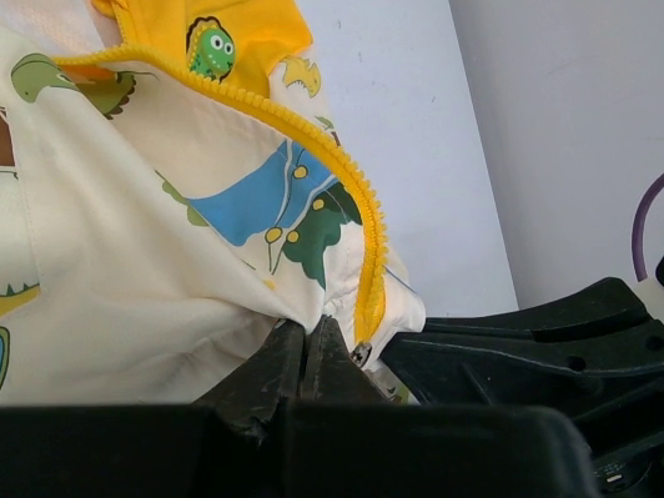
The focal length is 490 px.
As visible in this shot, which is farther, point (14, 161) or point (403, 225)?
point (403, 225)

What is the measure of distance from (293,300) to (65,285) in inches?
3.36

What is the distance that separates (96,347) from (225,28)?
253 mm

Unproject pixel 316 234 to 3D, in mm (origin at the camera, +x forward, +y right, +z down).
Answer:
(160, -5, -5)

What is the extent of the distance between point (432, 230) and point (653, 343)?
367 millimetres

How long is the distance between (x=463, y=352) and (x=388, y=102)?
0.393 meters

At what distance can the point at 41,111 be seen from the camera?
0.173 meters

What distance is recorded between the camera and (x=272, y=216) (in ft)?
0.576

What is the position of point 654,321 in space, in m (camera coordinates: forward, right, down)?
(0.204, 0.136, 0.030)

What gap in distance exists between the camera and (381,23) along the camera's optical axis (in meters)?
0.546

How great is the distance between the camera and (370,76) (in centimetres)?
51.1

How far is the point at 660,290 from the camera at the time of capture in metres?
0.226

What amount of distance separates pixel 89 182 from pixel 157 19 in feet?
0.505

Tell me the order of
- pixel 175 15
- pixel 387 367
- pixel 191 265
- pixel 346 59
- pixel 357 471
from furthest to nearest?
pixel 346 59 > pixel 175 15 > pixel 387 367 > pixel 191 265 > pixel 357 471

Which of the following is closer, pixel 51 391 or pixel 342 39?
pixel 51 391

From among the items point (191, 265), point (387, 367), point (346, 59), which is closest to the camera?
point (191, 265)

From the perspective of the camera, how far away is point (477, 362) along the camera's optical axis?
0.638ft

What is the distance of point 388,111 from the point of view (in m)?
0.529

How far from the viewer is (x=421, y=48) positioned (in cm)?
61.2

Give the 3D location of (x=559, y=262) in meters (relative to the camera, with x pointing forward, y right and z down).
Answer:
(0.721, 0.336, 0.020)

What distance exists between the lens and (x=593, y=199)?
676 mm

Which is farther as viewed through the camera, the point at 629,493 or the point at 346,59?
the point at 346,59

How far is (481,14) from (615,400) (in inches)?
26.54
